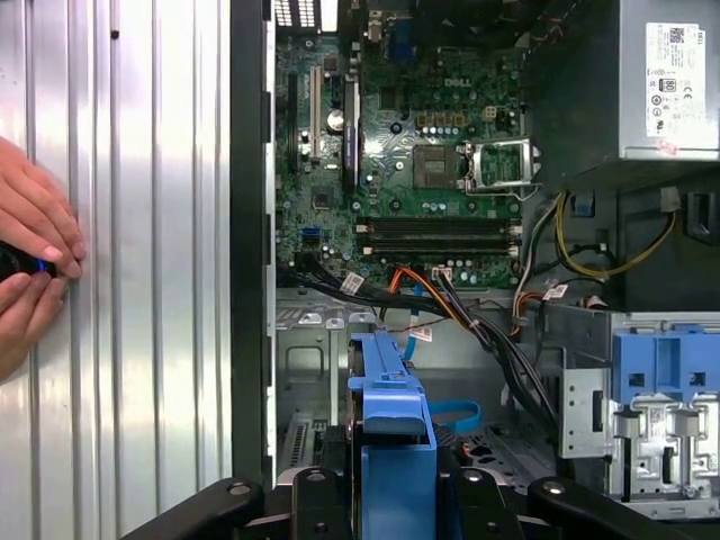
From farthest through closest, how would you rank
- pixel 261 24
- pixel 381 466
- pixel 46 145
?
1. pixel 46 145
2. pixel 261 24
3. pixel 381 466

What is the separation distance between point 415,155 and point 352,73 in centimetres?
10.0

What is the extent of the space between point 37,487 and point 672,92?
642 mm

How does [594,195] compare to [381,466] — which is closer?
[381,466]

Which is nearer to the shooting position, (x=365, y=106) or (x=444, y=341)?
(x=365, y=106)

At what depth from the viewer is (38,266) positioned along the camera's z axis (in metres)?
0.397

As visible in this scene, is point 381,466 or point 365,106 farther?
point 365,106

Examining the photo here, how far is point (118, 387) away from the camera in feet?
1.440

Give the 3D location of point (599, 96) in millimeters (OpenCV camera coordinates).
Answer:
(177, -133, 325)

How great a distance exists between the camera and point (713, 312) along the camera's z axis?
30.1cm

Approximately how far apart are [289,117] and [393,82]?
10.7cm

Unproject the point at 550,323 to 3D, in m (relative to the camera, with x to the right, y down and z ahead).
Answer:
(0.166, 0.040, 0.383)

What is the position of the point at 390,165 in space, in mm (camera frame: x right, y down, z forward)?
(32, -108, 436)

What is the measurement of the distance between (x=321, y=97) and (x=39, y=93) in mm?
276

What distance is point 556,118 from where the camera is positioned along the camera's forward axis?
0.389m

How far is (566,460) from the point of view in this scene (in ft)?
1.049

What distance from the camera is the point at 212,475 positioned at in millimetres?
444

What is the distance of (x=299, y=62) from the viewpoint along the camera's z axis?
42.7 centimetres

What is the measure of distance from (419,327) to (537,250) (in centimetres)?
15.8

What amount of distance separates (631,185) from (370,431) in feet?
1.267

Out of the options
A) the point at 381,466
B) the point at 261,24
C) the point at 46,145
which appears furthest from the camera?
the point at 46,145

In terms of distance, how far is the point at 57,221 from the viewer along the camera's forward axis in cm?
41.1

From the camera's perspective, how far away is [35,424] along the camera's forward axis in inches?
17.08
